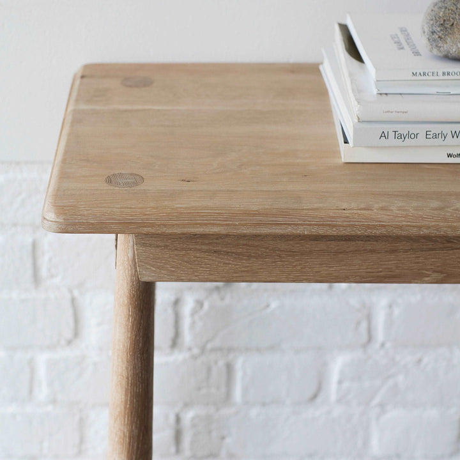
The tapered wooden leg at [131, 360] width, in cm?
Something like 3.8 cm.
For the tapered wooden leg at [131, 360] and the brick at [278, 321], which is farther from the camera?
The brick is deeper.
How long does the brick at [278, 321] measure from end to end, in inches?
About 8.6 in.
